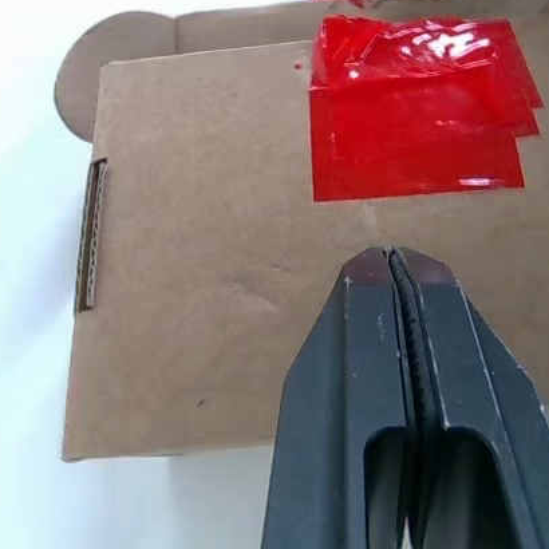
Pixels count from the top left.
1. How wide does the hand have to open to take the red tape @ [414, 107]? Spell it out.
Two inches.
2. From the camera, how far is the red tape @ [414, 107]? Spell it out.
Five inches.
